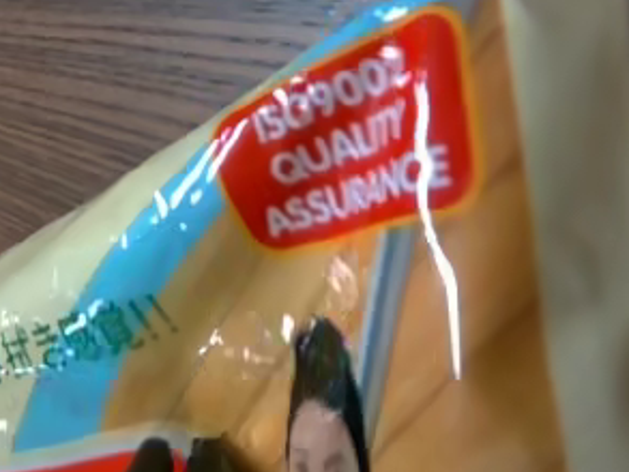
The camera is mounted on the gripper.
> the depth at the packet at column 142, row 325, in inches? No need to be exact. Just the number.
4
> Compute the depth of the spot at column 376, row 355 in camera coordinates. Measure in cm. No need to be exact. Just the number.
8
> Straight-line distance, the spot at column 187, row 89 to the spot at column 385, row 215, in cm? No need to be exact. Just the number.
5
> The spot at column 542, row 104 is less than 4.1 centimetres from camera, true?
no
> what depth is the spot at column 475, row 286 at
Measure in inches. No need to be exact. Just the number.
3
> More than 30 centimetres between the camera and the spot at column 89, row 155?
no
